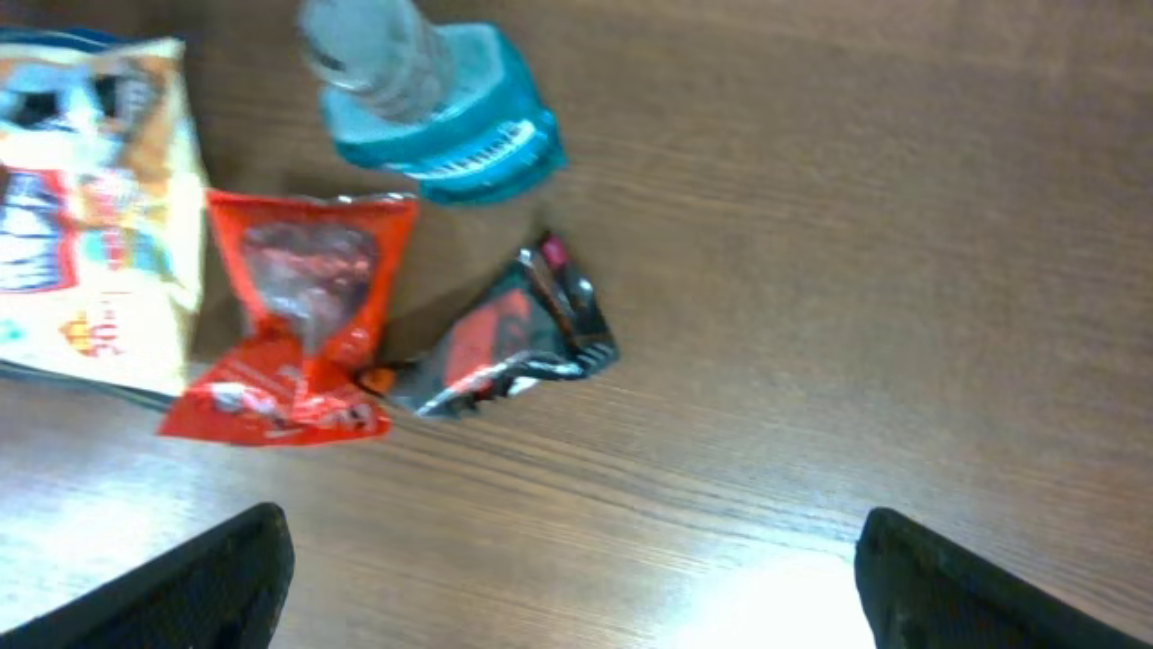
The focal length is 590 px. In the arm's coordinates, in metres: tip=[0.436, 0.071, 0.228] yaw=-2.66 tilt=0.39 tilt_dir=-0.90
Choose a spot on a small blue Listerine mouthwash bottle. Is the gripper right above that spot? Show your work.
Small blue Listerine mouthwash bottle: pixel (438, 116)
Spot straight below the gripper: (604, 367)
Error right in the picture: about -0.051 m
Error up in the picture: about 0.097 m
Picture right, in the arm's axes = (cos(yaw), sin(yaw)) = (cos(-2.66), sin(-2.66)) = (-0.886, -0.463)
Picture up, in the arm's axes = (-sin(yaw), cos(yaw)) = (0.463, -0.886)
Move = error right * picture right + error up * picture up = -0.051 * (-0.886, -0.463) + 0.097 * (0.463, -0.886) = (0.090, -0.062) m
New position = tip + move = (0.436, 0.071) + (0.090, -0.062) = (0.526, 0.009) m
Length of the move = sqrt(0.090^2 + (-0.062)^2) = 0.109 m
Lined up (within 0.02 m)? 0.109 >= 0.02, so no
